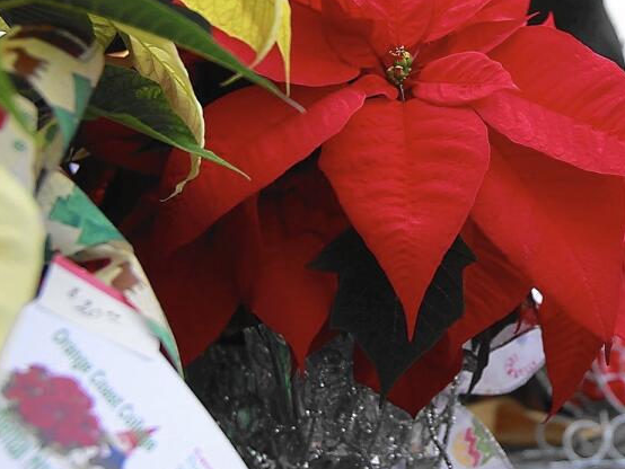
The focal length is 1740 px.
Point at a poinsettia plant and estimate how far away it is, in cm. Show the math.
Position in the image: (415, 160)
Edge pixels: (188, 355), (554, 29)
Size in the image = sqrt((554 - 188)^2 + (355 - 29)^2) = 490 px
Physical size: about 28.0 cm
Depth = focal length * physical size / size in the image = 1740 * 28.0 / 490 = 99.4 cm
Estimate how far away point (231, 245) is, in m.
1.021
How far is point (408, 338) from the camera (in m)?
0.969
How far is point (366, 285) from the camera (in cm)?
98.7
